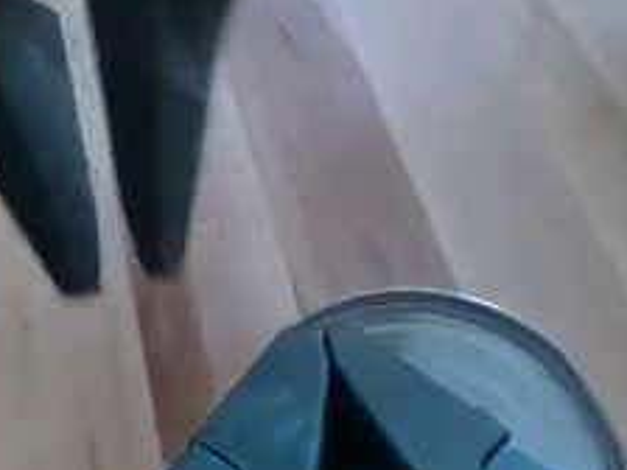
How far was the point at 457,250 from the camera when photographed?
0.861ft

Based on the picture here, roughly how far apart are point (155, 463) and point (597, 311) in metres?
0.123

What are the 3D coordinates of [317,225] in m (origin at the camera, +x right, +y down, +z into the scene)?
(0.001, -0.003, 0.268)

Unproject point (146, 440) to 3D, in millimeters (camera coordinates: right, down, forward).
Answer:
(-42, 52, 230)

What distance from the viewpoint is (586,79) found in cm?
30.0

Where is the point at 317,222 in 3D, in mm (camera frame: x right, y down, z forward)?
(1, -4, 269)

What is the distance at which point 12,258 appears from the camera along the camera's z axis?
0.262 meters

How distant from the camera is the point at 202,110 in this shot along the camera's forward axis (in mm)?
176

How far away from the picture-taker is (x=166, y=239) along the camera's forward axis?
0.163 m

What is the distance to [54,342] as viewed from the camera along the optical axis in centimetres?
24.6

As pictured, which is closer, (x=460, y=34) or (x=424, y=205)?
(x=424, y=205)

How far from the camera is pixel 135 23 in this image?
15.6 cm

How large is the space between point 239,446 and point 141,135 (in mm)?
95

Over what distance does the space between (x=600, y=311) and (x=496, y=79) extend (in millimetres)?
89

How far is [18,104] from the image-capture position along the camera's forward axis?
0.543ft

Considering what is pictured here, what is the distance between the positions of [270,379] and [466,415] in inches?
0.76

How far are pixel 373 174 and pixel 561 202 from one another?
55 mm

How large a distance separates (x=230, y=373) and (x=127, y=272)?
0.146 feet

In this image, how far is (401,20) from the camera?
318 millimetres
